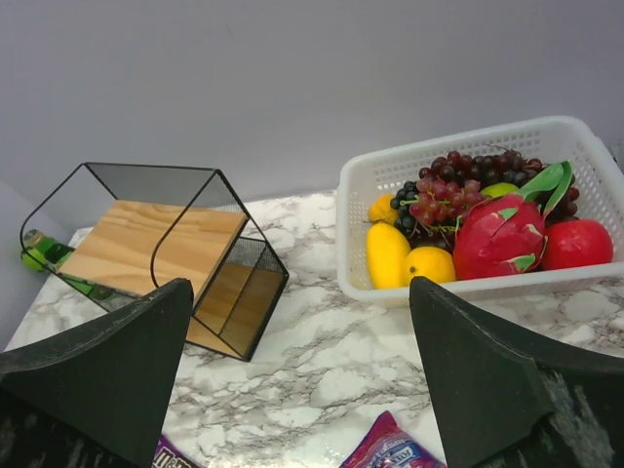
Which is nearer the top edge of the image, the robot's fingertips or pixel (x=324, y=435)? the robot's fingertips
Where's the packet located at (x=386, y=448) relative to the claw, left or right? right
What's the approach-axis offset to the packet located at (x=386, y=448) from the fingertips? 1.1 centimeters
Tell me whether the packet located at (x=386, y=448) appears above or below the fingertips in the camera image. below
